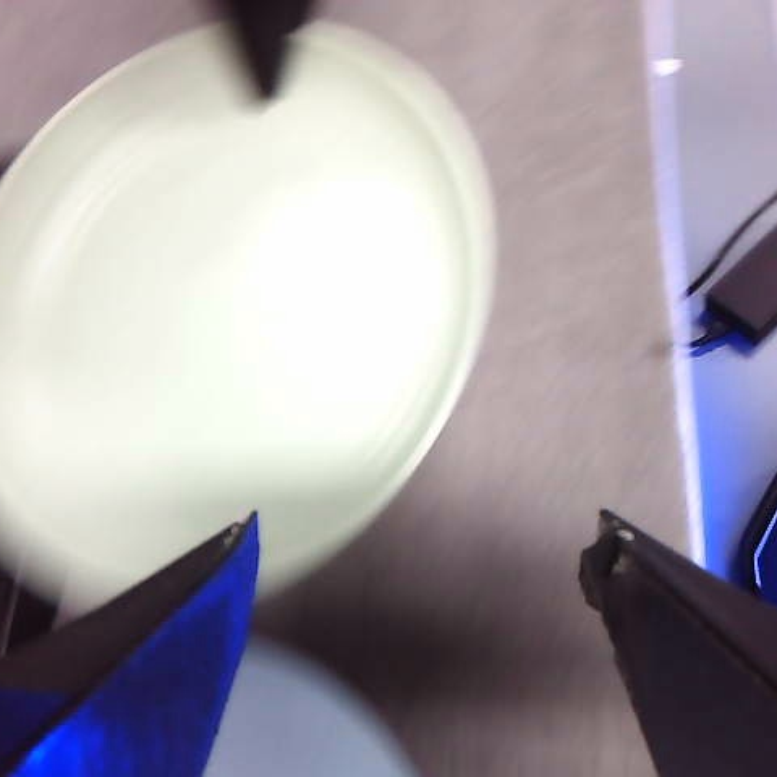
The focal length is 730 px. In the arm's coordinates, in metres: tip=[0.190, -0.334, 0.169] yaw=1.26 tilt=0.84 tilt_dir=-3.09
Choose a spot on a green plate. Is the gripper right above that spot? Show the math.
Green plate: pixel (204, 324)
Where the gripper would land: (590, 626)
Offset right in the image ≈ -0.108 m
Offset up in the image ≈ 0.097 m
Image right, in the arm's axes = (cos(yaw), sin(yaw)) = (cos(1.26), sin(1.26)) = (0.306, 0.952)
Image up, in the arm's axes = (-sin(yaw), cos(yaw)) = (-0.952, 0.306)
Move = offset right · image right + offset up · image up = -0.108 · (0.306, 0.952) + 0.097 · (-0.952, 0.306) = (-0.125, -0.073) m
Target = tip + move = (0.190, -0.334) + (-0.125, -0.073) = (0.065, -0.407) m
Distance to move = √((-0.125)² + (-0.073)²) = 0.145 m
Lined up (within 0.02 m)? 0.145 ≥ 0.02, so no
